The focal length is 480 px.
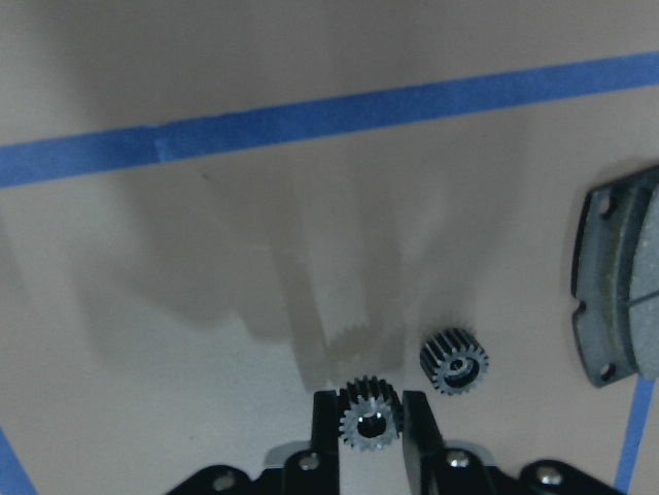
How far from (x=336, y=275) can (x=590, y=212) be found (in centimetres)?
8.7

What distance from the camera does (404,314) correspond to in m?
0.16

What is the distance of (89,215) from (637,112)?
165mm

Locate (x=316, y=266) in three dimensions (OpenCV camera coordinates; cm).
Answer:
(-0.5, 0.5, 14.5)

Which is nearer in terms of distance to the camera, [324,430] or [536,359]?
[324,430]

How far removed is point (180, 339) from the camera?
0.474 feet

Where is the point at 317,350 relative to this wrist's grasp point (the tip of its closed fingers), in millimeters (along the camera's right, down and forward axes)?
(-17, -24, -2)

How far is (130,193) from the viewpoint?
0.12m

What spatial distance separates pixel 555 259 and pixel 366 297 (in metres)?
0.07

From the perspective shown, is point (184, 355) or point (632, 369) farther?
point (632, 369)

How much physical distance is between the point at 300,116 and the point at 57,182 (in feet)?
0.21

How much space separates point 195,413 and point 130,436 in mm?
22

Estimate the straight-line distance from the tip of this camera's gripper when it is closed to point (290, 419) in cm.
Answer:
2.8

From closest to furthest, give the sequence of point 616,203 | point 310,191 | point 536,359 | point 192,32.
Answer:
1. point 192,32
2. point 310,191
3. point 616,203
4. point 536,359

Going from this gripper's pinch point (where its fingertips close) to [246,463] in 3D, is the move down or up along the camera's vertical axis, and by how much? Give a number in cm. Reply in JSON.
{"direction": "down", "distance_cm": 1.9}

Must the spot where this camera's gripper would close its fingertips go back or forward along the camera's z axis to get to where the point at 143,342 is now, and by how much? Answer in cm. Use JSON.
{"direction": "back", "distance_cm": 1.8}

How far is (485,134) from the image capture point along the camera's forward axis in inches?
5.53

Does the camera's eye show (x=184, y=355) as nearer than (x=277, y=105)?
No

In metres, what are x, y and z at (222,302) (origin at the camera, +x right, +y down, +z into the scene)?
(-0.033, 0.016, 0.143)

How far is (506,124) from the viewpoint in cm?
14.1

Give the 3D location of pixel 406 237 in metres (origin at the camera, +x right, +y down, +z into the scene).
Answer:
(0.023, -0.004, 0.149)

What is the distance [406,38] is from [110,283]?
0.339 feet

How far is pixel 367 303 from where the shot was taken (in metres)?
0.15

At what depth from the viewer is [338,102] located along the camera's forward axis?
127mm

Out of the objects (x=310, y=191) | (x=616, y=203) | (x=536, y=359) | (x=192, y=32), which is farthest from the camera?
(x=536, y=359)

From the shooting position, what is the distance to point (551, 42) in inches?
5.27

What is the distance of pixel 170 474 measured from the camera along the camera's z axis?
0.541ft
